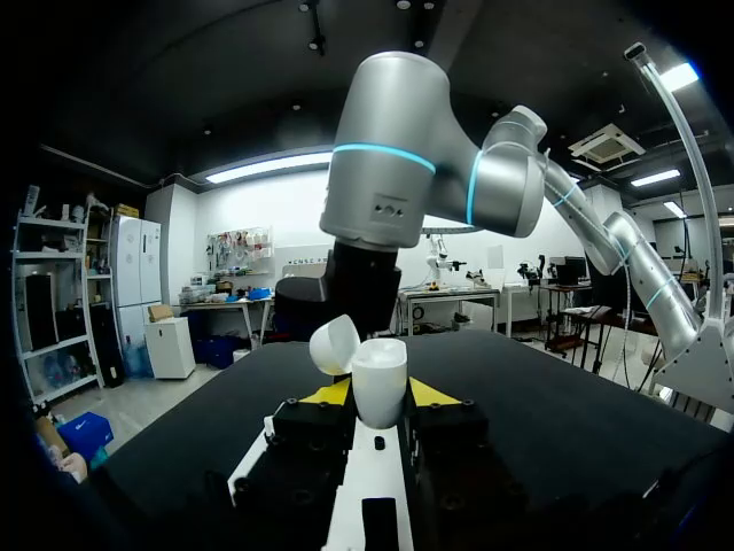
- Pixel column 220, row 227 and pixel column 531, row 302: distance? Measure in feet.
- ~16.1 ft.
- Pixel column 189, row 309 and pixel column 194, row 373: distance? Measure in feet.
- ~3.1 ft.
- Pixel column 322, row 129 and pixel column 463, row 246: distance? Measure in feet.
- ~8.1 ft.
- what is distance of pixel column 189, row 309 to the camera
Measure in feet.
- ~8.0 ft.
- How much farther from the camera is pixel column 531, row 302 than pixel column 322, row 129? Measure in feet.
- ~2.5 ft.
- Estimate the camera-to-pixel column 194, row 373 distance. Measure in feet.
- ~6.4 ft.
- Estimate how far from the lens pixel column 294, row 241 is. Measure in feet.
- ~10.0 ft.
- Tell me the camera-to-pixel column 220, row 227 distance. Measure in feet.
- ~9.7 ft.
